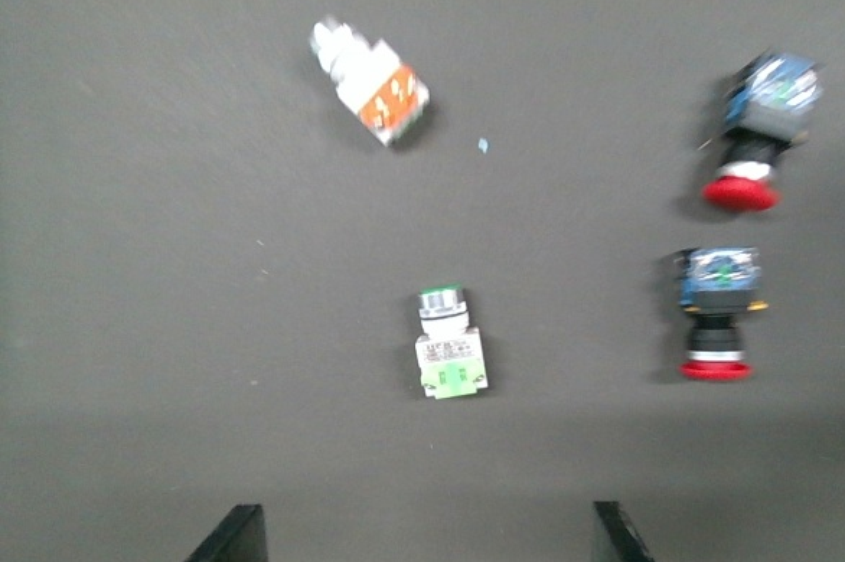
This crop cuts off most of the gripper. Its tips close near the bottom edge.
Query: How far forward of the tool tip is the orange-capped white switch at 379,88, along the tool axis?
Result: 14.6 cm
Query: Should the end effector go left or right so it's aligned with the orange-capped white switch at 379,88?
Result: left
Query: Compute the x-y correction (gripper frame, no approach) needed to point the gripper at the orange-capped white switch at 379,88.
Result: left 3.5 cm, up 17.7 cm
